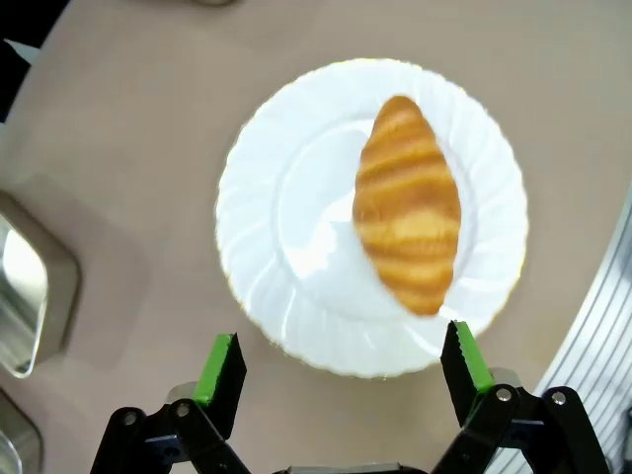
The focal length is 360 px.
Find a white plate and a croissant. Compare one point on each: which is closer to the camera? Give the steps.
White plate: at (303, 280), depth ≈ 25.0 cm
Croissant: at (407, 207), depth ≈ 20.6 cm
Compare the depths: 20.6 < 25.0
Answer: croissant
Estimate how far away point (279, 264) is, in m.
0.250
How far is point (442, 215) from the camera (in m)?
0.206
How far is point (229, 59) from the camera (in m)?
0.256
